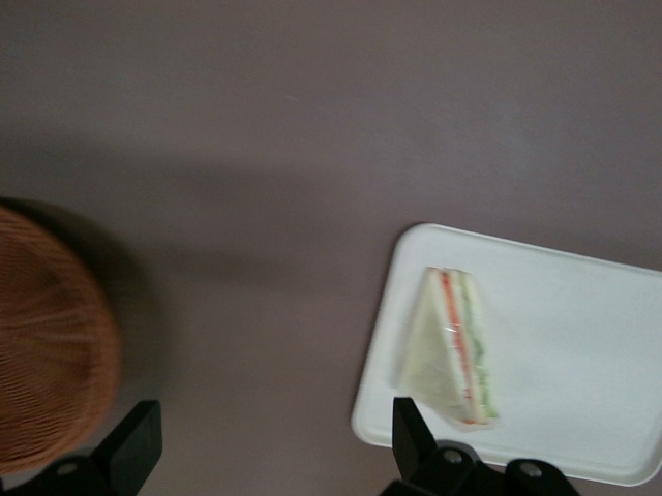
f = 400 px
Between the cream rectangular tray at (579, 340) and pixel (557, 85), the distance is 10.5 inches.
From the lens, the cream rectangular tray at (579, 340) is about 17.0 inches away.
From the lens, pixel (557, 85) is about 14.8 inches away.
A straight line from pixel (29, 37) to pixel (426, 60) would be 14.2 inches long.
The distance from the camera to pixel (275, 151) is 15.2 inches.
